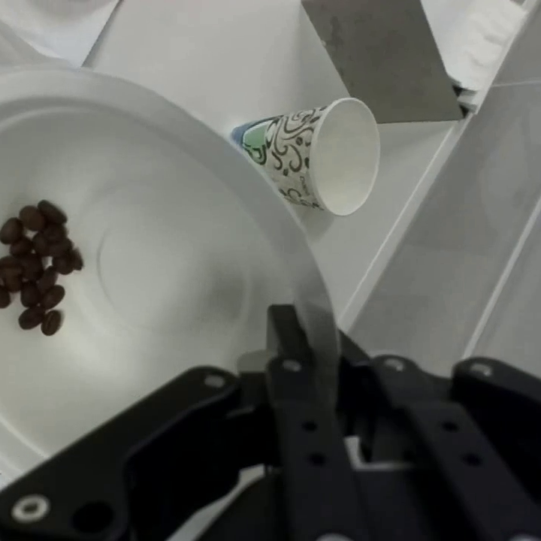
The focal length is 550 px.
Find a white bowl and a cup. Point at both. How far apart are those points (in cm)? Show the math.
White bowl: pixel (64, 136), depth ≈ 16.8 cm
Cup: pixel (328, 166), depth ≈ 46.7 cm
Offset in the image plane ≈ 15.6 cm
Depth offset = 46.7 − 16.8 = 29.9 cm
Distance = √(offset in the image plane² + depth offset²) = √(15.6² + 29.9²) = 33.7 cm
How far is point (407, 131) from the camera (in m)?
0.60
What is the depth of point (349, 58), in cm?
55.6
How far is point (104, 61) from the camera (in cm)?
39.7
